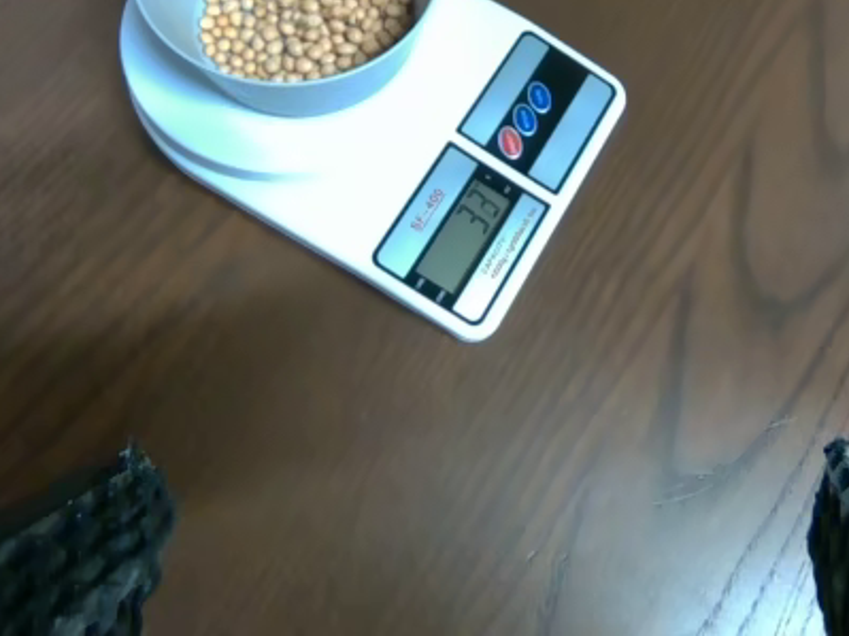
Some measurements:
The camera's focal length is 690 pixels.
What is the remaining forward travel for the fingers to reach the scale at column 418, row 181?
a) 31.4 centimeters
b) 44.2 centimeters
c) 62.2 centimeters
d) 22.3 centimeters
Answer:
d)
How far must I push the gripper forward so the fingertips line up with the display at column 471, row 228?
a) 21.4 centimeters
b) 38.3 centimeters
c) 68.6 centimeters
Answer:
a)
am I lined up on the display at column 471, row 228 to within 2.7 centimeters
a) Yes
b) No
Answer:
b)
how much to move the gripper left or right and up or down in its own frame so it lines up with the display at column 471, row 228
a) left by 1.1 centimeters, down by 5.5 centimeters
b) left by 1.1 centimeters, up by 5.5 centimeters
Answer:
a)
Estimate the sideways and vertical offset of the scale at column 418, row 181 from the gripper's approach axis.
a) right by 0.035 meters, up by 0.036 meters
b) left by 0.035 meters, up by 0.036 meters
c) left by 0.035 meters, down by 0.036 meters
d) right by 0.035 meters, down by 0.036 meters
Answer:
c)
